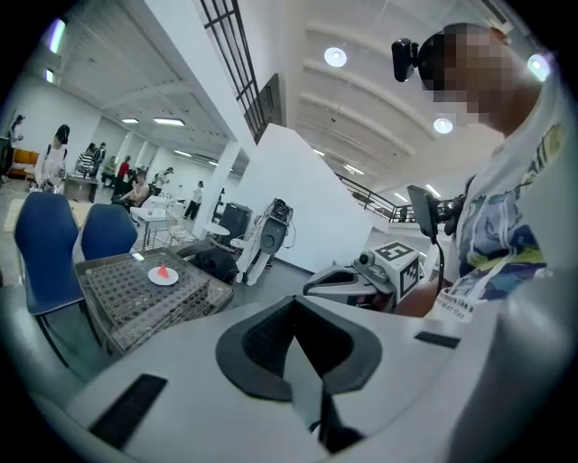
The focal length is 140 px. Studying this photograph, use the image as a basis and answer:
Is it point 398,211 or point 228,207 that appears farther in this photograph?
point 398,211

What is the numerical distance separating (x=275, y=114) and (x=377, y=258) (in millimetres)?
7274

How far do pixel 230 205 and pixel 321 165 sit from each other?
2.683 m

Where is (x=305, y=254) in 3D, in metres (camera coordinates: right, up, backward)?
(0.393, -0.698, -3.680)

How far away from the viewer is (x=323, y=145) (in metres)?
7.067

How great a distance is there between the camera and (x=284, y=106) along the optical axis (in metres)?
3.868

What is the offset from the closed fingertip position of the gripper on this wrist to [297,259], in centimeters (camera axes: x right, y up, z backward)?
(16.3, -79.0, -355.3)

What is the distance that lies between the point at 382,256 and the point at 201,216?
3.250m

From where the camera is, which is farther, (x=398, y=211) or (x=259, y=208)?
(x=398, y=211)

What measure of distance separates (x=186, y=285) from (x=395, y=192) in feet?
28.587

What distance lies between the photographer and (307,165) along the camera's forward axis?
3628 mm

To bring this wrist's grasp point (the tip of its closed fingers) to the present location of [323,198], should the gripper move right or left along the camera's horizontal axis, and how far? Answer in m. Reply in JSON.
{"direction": "right", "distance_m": 0.889}

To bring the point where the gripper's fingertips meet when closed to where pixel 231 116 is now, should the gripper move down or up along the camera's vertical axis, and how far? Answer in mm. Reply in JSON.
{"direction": "up", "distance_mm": 2125}

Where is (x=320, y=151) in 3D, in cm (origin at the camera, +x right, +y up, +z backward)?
(170.1, 458.0, -736.5)

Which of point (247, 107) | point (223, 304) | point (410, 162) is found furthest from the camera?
point (410, 162)

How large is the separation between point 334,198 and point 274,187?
1.704 m

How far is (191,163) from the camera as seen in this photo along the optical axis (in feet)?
17.432

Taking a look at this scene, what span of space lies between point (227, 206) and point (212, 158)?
3.882 meters

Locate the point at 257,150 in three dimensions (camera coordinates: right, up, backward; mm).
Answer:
(-955, 2243, -3543)

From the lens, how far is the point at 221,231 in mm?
1851

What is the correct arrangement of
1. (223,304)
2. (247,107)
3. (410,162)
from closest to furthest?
(223,304), (247,107), (410,162)

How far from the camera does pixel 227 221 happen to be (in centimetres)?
289.7

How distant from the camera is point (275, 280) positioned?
2.513 metres

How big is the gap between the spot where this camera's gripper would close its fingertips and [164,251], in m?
1.070

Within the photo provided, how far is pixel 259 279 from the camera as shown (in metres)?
2.312

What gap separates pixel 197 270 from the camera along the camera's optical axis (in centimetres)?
74.2
